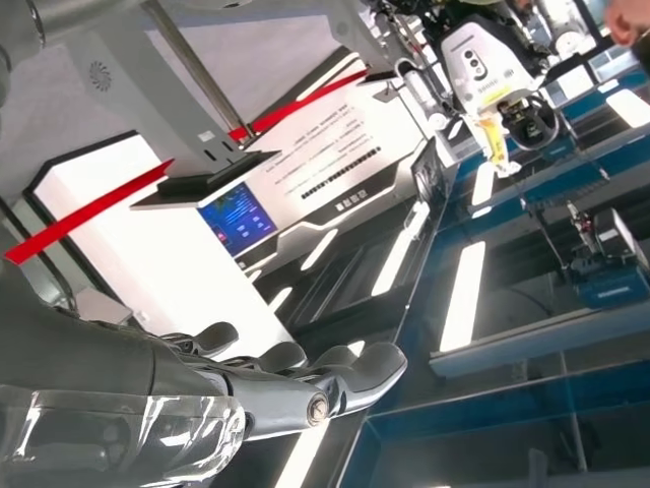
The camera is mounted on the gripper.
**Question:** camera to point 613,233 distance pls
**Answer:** Close to 2.116 metres.

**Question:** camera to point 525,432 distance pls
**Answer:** Close to 2.292 metres.

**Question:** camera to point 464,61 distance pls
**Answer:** Close to 1.897 metres.

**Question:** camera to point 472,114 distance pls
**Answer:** Close to 2.064 metres.

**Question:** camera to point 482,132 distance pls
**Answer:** Close to 2.125 metres.

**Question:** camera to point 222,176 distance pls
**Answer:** Close to 1.420 metres.

